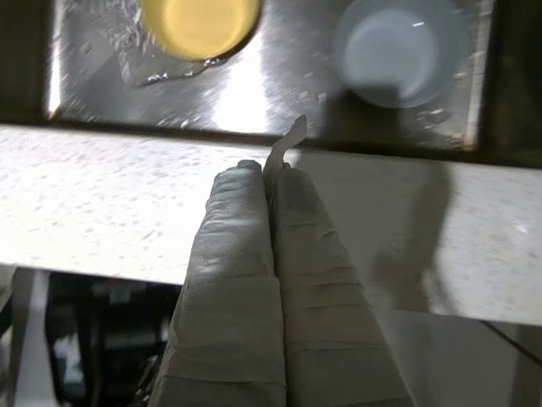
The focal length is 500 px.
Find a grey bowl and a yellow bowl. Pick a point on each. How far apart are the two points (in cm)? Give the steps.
Grey bowl: at (402, 28), depth ≈ 48.8 cm
Yellow bowl: at (200, 1), depth ≈ 51.6 cm
Difference across the image ≈ 20.2 cm
Depth difference = 51.6 - 48.8 = 2.8 cm
Distance = sqrt(difference across the image^2 + depth difference^2) = sqrt(20.2^2 + 2.8^2) = 20.4 cm
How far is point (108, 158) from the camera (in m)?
0.346
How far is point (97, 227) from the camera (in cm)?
35.0
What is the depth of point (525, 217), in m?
0.316
